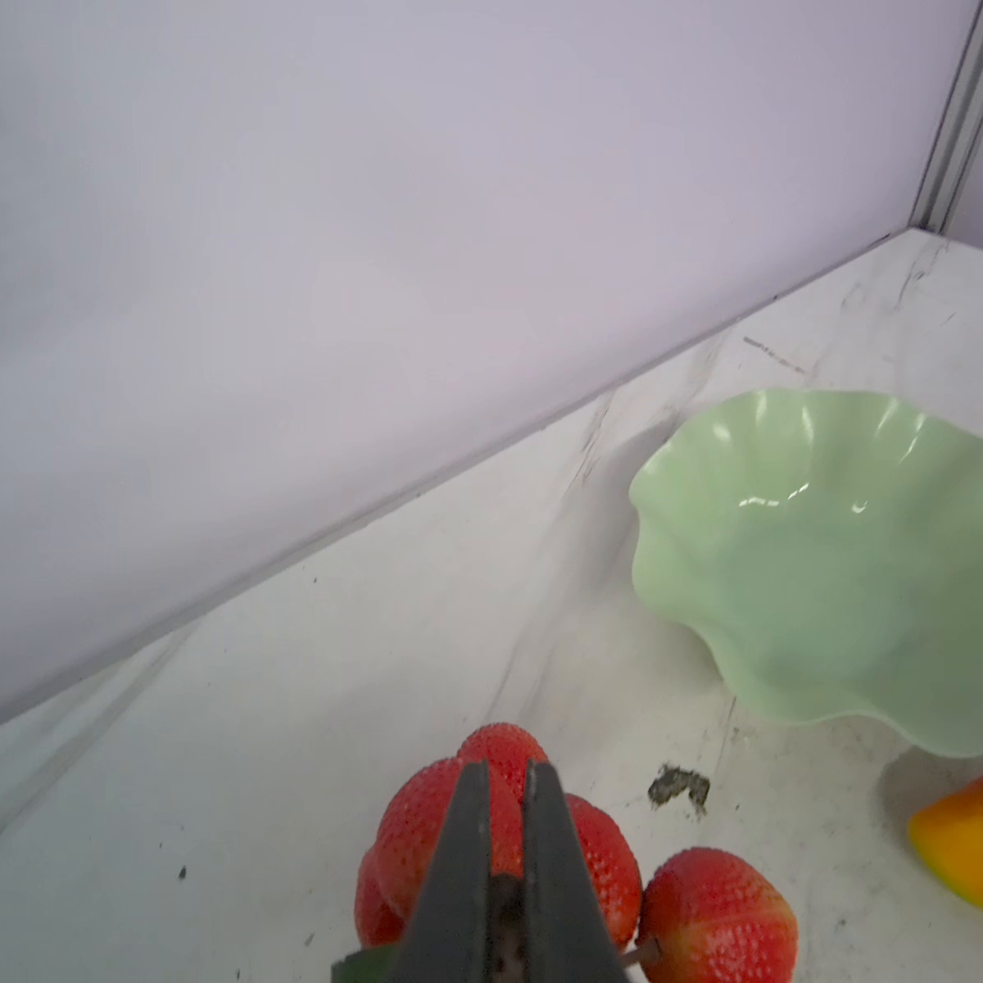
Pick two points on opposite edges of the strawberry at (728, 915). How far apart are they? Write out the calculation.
True span ≈ 3.6 cm
Opposite edges: (642, 915), (793, 915)
Span in pixels = 793 − 642 = 151 px
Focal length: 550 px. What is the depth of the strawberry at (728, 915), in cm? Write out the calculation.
Depth = focal length × true span / span in pixels = 550 × 3.6 / 151 = 13.1 cm
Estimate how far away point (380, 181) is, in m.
0.352
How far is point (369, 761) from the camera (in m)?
0.322
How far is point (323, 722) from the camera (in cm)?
34.3
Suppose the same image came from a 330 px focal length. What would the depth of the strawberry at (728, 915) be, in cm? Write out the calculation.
Depth = focal length × true span / span in pixels = 330 × 3.6 / 151 = 7.9 cm
